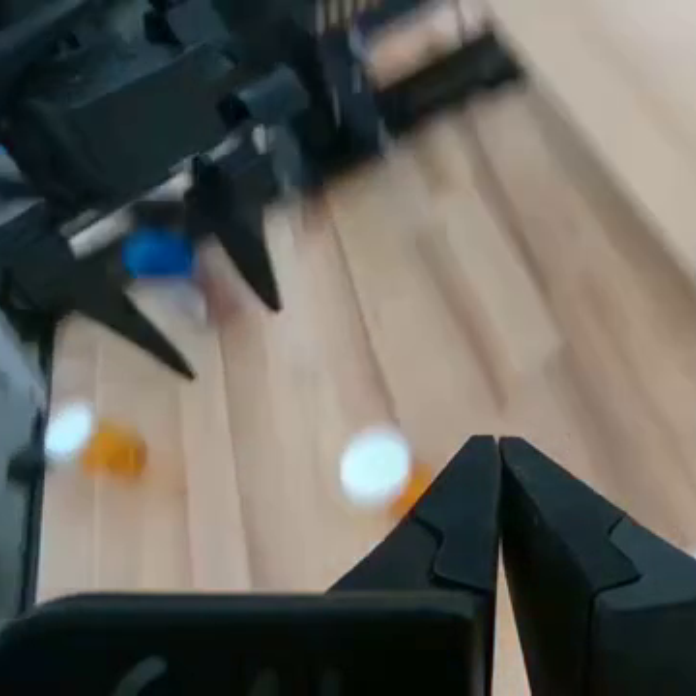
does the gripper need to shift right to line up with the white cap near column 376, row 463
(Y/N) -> N
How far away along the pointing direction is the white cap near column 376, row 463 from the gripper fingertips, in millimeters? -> 236mm
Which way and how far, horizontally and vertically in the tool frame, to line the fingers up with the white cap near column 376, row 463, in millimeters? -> left by 51mm; down by 140mm
